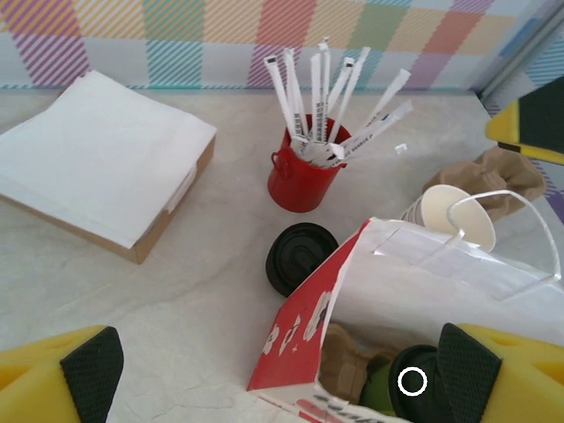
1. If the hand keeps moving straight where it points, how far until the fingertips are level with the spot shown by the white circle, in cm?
Around 14.6 centimetres.
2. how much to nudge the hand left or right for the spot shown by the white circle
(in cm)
Right: 12.4 centimetres.
